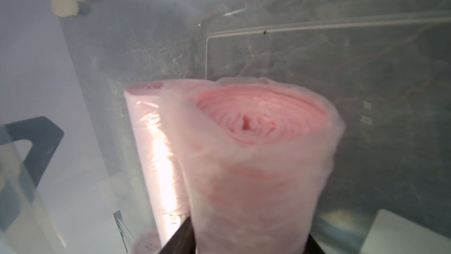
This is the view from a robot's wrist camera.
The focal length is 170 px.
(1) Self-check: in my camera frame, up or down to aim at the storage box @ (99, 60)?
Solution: Up, in its own frame.
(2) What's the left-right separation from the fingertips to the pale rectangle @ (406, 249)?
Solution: About 6.4 centimetres right.
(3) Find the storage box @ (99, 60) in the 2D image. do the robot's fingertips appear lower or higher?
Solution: The robot's fingertips are lower in the 2D image.
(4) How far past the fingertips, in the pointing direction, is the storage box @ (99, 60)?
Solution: About 16.5 centimetres.
